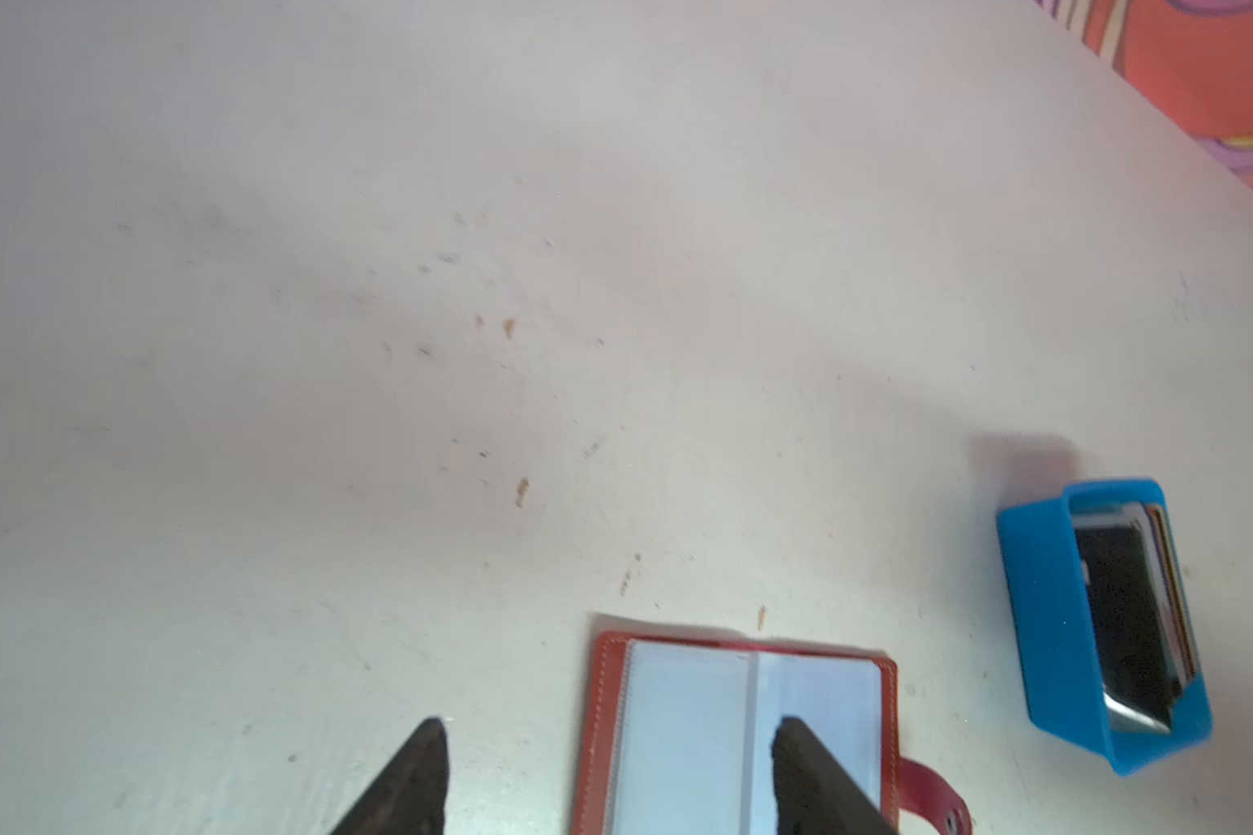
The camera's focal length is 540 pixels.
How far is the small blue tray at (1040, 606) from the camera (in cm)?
27.5
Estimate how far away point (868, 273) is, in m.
0.31
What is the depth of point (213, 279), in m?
0.19
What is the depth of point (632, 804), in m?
0.21
